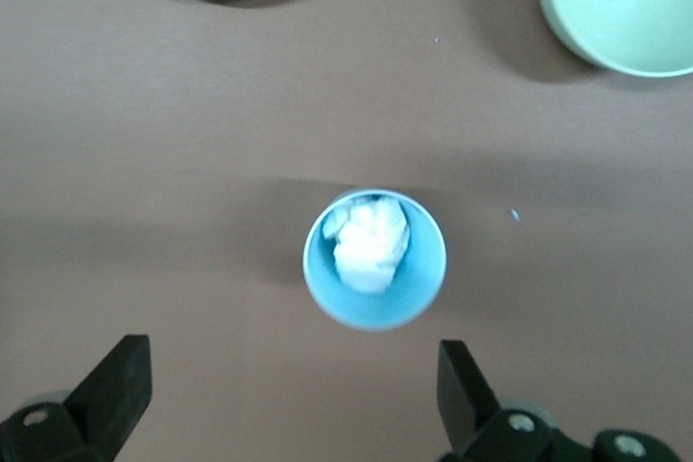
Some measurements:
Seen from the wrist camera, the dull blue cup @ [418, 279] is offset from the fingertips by 66 millimeters to the right.
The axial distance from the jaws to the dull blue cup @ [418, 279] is 133 millimeters.
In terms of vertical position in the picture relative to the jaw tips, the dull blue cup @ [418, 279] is further up.
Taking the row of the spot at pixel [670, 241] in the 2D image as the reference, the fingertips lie below it.
